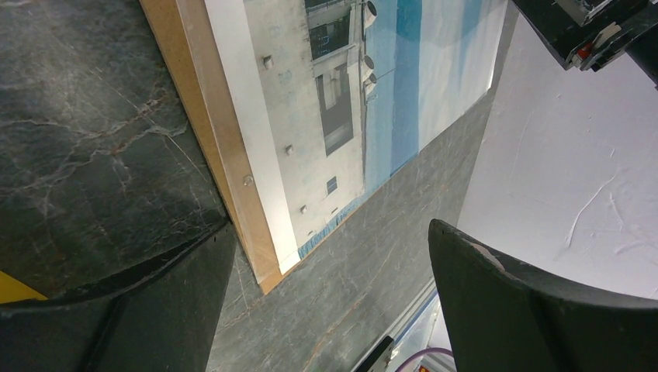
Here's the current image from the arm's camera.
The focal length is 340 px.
Question: How far does the brown backing board at (172, 15) sit from the gripper fingertips, in millimeters?
Answer: 98 mm

